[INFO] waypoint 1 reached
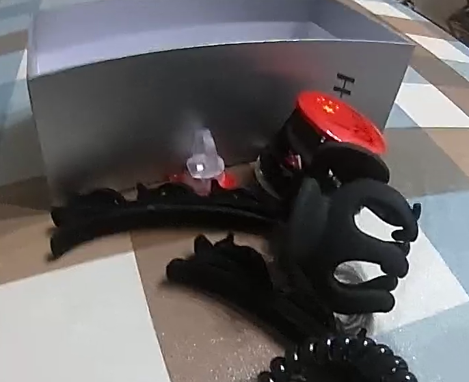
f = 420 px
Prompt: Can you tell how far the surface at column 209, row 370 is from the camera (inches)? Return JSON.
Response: {"value_in": 5}

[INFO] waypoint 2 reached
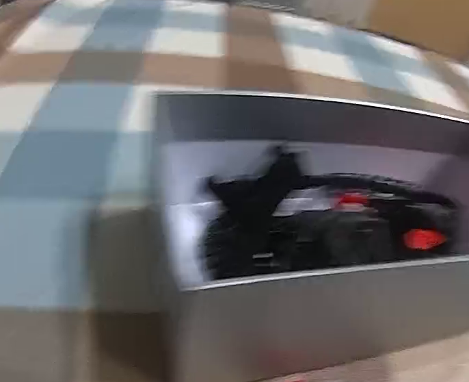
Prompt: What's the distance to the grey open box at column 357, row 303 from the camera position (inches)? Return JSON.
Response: {"value_in": 5}

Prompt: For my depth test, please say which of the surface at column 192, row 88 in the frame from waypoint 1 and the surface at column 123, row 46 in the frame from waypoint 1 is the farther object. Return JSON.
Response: {"value": "surface at column 123, row 46 in the frame from waypoint 1"}

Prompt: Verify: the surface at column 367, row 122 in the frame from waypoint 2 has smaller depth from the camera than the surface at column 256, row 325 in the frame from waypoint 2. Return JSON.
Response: {"value": false}

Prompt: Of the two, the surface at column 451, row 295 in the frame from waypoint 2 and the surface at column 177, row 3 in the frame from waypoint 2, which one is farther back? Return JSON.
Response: {"value": "surface at column 177, row 3 in the frame from waypoint 2"}

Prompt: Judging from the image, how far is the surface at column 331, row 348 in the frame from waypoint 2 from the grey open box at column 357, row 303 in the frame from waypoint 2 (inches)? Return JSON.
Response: {"value_in": 1}

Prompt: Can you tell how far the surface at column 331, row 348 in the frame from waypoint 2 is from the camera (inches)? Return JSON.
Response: {"value_in": 6}

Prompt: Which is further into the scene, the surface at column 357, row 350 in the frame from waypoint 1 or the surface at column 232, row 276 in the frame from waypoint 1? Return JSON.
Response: {"value": "surface at column 232, row 276 in the frame from waypoint 1"}

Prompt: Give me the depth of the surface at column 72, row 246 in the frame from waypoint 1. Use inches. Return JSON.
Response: {"value_in": 6}

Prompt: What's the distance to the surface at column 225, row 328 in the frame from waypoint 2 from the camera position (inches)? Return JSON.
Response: {"value_in": 5}

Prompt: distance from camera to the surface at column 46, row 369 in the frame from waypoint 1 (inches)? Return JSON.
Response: {"value_in": 5}

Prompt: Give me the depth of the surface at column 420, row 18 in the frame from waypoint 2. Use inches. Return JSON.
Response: {"value_in": 78}

